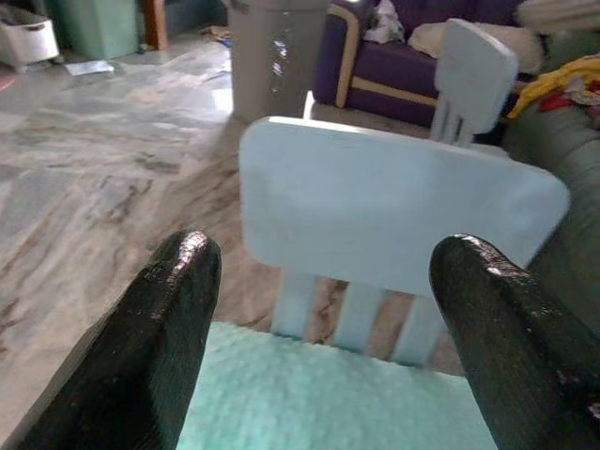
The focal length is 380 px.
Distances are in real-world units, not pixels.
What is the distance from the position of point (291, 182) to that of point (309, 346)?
242 mm

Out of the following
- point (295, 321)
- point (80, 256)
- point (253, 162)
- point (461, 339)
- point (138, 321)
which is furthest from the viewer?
point (80, 256)

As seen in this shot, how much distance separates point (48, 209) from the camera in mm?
1210

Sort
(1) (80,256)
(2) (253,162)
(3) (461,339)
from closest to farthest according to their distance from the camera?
(3) (461,339) → (2) (253,162) → (1) (80,256)

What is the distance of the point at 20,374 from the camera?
843mm

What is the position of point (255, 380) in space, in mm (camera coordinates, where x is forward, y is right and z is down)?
(488, -56, 198)

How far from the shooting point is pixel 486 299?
0.254 feet

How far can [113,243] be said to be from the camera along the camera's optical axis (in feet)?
3.738

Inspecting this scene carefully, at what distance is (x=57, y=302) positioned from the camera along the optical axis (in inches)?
38.35

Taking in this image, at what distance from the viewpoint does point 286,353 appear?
52.3 centimetres

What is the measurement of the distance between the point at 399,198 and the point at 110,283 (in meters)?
0.889

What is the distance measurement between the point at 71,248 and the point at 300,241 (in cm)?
91.5

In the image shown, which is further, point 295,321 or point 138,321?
point 295,321

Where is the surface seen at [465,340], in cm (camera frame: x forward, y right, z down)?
(8.5, 3.7, 2.6)

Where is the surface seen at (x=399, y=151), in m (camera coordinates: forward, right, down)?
(0.413, 0.108, -0.079)

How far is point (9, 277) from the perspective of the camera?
1008 mm

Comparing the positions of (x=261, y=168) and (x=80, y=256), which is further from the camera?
(x=80, y=256)

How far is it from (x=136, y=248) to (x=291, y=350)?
78.0cm

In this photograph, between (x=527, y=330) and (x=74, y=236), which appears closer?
(x=527, y=330)

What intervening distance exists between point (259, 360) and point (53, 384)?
1.558 feet

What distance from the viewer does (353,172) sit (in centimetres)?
42.5

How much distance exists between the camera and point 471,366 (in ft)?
0.268

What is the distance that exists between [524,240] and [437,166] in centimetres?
14.2
